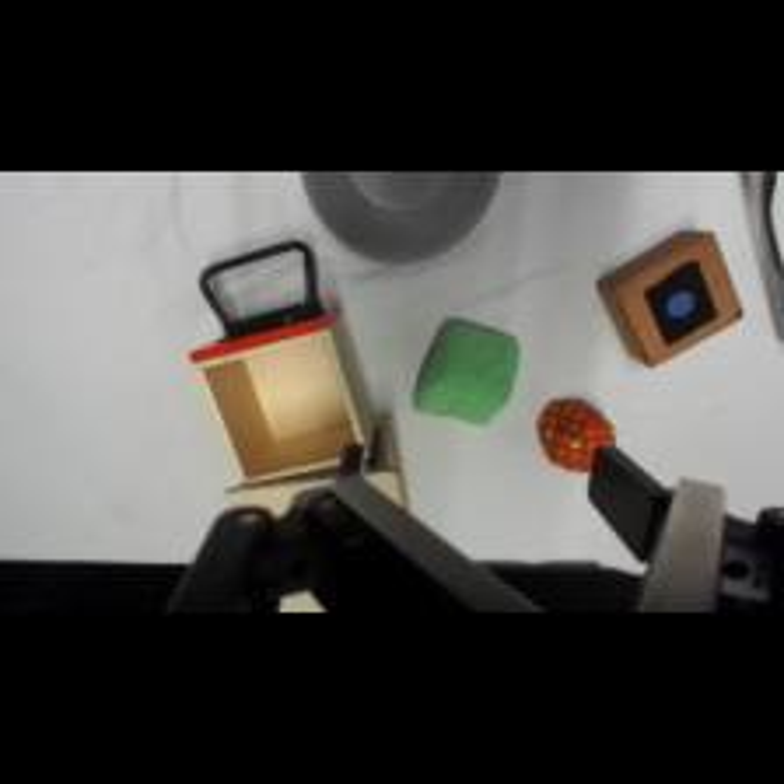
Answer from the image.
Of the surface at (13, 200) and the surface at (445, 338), the surface at (13, 200) is lower.
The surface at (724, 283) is 38 millimeters above the tabletop.
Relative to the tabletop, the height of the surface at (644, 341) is 38 millimeters.
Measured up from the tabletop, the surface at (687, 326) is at 38 millimeters.
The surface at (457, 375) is 43 millimeters above the tabletop.
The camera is 413 millimeters above the tabletop.
